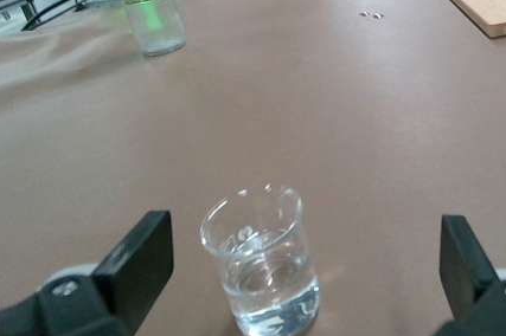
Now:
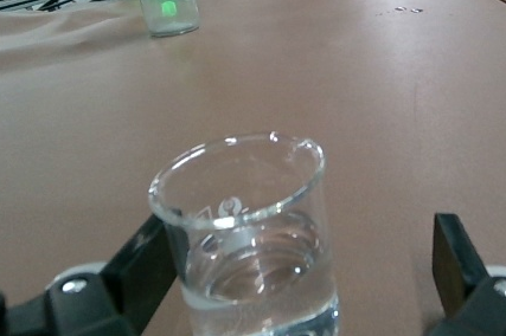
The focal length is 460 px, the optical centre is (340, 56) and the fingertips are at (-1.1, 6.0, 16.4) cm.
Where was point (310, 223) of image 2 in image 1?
[297, 238]
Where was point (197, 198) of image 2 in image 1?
[225, 233]
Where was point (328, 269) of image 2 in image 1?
[310, 265]
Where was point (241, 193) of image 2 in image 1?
[251, 223]
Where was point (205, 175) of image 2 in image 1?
[228, 217]
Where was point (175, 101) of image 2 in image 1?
[181, 128]
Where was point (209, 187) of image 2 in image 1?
[231, 223]
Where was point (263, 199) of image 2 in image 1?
[268, 222]
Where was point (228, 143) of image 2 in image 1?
[240, 195]
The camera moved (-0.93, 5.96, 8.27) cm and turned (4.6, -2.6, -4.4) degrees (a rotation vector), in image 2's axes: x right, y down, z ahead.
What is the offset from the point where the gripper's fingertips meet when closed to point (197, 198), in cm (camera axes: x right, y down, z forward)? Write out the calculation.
Match in image 1: (225, 233)
Lens distortion: small
Corrected for the turn = (225, 233) rotated by (-4.6, 2.6, 4.4) degrees = (228, 266)
Shift in y = 266 - 198 = 68 px
Pixels from centre = 266 - 56 = 210 px
Depth = (focal length × move down - pixels from centre × move ahead) / shift = (460 × 5.96 - 210 × 8.27) / 68 = (2741.6 - 1736.7) / 68 = 1004.9 / 68 = 14.8 cm
Right of the camera = (x - centre x) × depth / focal length = (197 - 340) × 14.8 / 460 = -4.6 cm
Down from the camera = (y - centre y) × depth / focal length = (198 - 56) × 14.8 / 460 = 4.6 cm
From the fingertips = (right, down, depth) - fingertips = (-4.6, 4.6, 14.8) - (-1.1, 6.0, 16.4) = (-3.5, -1.4, -1.6) cm
Between the fingers? maybe
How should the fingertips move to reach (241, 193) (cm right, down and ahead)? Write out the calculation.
Match in image 1: (251, 223)
Lens distortion: small
Corrected for the turn = (251, 223) rotated by (-4.6, 2.6, 4.4) degrees = (256, 258)
Shift in y = 258 - 193 = 65 px
Pixels from centre = 258 - 56 = 202 px
Depth = (focal length × move down - pixels from centre × move ahead) / shift = (460 × 5.96 - 202 × 8.27) / 65 = (2741.6 - 1670.54) / 65 = 1071.06 / 65 = 16.5 cm
Right of the camera = (x - centre x) × depth / focal length = (241 - 340) × 16.5 / 460 = -3.6 cm
Down from the camera = (y - centre y) × depth / focal length = (193 - 56) × 16.5 / 460 = 4.9 cm
From the fingertips = (right, down, depth) - fingertips = (-3.6, 4.9, 16.5) - (-1.1, 6.0, 16.4) = (-2.5, -1.1, 0.1) cm
Between the fingers? maybe
